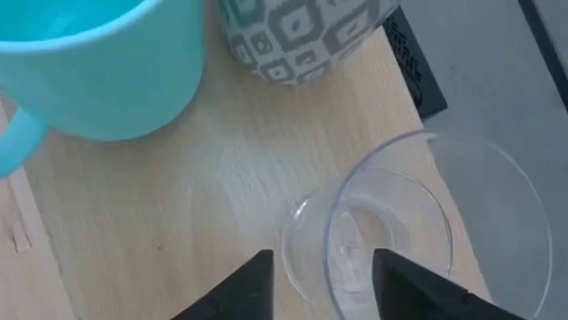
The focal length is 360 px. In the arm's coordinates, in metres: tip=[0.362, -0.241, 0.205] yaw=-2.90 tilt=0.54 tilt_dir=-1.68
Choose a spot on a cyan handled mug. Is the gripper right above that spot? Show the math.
Cyan handled mug: pixel (78, 56)
Where the gripper would land: (282, 258)
Gap right in the picture ≈ -0.067 m
Gap up in the picture ≈ 0.050 m
Picture right, in the arm's axes = (cos(yaw), sin(yaw)) = (cos(-2.90), sin(-2.90)) = (-0.971, -0.239)
Picture up, in the arm's axes = (-sin(yaw), cos(yaw)) = (0.239, -0.971)
Move = gap right * picture right + gap up * picture up = -0.067 * (-0.971, -0.239) + 0.050 * (0.239, -0.971) = (0.077, -0.033) m
Goal = tip + move = (0.362, -0.241) + (0.077, -0.033) = (0.439, -0.274) m
Distance to move = sqrt(0.077^2 + (-0.033)^2) = 0.084 m
Lined up (within 0.02 m)? 0.084 >= 0.02, so no
